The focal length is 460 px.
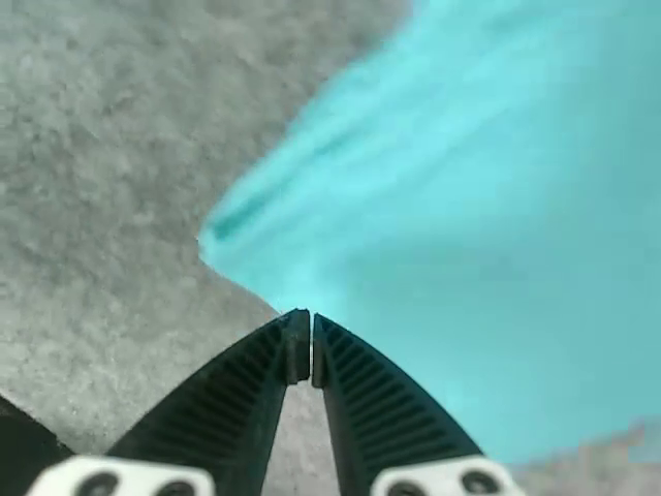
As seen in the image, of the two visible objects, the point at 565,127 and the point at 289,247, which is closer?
the point at 565,127

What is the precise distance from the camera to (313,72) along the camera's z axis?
0.436 ft

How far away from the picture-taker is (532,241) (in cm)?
15.9

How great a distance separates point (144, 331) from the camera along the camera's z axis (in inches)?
7.44

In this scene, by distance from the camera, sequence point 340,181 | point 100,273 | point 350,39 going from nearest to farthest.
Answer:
point 350,39, point 340,181, point 100,273

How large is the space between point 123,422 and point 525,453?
189 millimetres

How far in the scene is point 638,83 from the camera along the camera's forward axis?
13.0 centimetres

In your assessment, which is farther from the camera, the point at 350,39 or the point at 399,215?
the point at 399,215

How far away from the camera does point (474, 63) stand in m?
0.13

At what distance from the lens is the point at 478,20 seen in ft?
0.40

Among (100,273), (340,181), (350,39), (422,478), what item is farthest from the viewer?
(100,273)

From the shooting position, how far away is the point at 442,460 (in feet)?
0.27

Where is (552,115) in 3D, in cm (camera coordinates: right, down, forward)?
(6.2, -3.9, 13.6)

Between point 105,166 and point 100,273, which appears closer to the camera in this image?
point 105,166

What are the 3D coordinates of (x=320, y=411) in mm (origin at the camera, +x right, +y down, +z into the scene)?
(-9, 74, 211)

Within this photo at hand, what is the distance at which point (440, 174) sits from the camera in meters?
0.15

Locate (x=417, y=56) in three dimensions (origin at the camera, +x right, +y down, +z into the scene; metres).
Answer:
(0.021, -0.053, 0.129)

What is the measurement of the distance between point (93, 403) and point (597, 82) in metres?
0.23

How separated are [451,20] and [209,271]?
0.12 meters

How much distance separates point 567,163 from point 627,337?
8.1 cm

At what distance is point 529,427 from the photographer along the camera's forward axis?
0.21 meters

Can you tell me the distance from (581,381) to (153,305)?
17.6 cm

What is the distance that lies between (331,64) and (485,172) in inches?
2.27
